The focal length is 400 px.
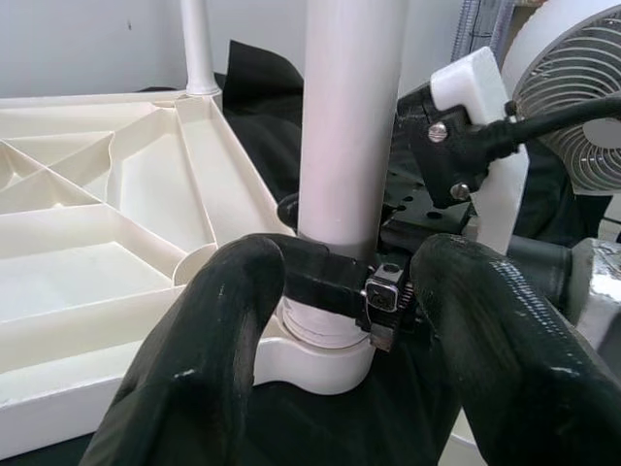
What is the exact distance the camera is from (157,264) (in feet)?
0.801

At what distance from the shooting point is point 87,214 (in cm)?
25.5

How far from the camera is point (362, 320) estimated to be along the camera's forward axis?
0.161m

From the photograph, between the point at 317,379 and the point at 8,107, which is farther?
the point at 8,107

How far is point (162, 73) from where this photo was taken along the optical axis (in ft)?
1.872

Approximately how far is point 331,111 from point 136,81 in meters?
0.504

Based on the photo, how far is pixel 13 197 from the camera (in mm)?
268

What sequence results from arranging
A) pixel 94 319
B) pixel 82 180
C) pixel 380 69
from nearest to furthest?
pixel 380 69 → pixel 94 319 → pixel 82 180

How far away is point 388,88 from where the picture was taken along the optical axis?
147mm

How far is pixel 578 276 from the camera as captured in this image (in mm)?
149

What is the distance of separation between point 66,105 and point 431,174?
1.304 ft

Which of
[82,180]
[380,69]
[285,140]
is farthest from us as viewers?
[285,140]

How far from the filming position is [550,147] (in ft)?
1.577

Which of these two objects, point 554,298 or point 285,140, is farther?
point 285,140

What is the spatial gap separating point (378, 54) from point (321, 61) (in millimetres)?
21

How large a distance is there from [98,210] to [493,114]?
9.36 inches

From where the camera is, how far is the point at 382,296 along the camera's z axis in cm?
14.7

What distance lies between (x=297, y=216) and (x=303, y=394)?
98mm

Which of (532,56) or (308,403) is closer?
(308,403)

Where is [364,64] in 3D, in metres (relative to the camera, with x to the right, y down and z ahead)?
(0.018, -0.061, 0.140)

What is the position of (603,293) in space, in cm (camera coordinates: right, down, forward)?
(10.0, 2.0, 13.6)

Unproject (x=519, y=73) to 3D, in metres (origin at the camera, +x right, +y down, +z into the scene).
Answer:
(0.240, -0.189, 0.458)

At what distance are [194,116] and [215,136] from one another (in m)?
0.055
